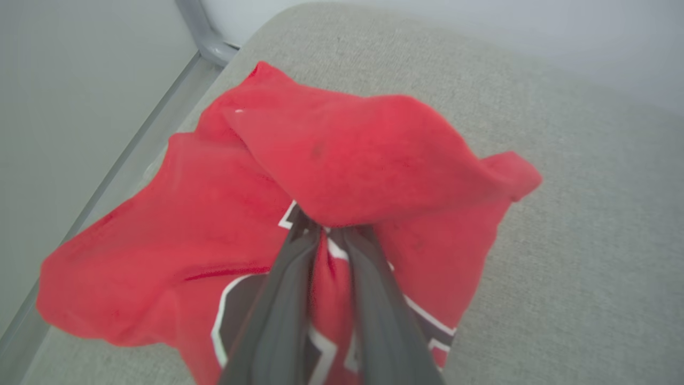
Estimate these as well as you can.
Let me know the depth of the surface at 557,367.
Approximately 14.6 cm.

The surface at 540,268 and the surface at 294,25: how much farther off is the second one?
Approximately 11.4 cm.

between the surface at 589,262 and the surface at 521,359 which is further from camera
The surface at 589,262.

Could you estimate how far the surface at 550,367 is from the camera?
Approximately 14.6 cm.

